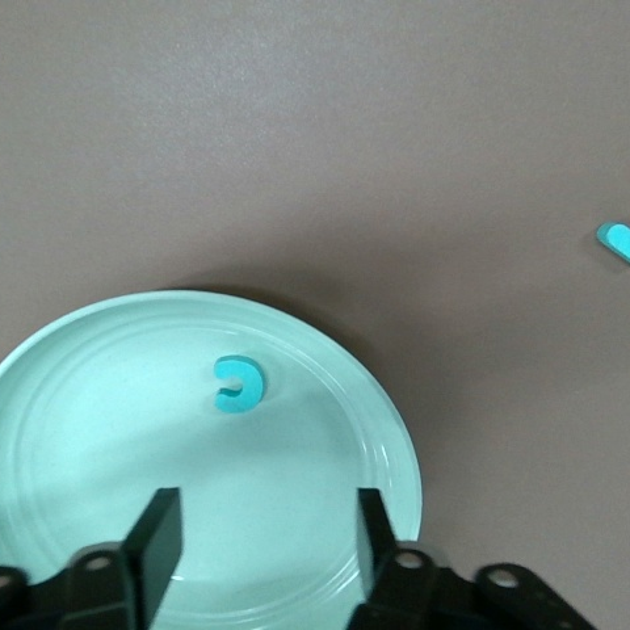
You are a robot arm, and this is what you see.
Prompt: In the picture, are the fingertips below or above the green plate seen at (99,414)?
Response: below

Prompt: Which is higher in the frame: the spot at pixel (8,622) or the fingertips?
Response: the fingertips

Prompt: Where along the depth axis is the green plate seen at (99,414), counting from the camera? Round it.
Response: 23cm

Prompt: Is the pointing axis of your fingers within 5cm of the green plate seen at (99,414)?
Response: no

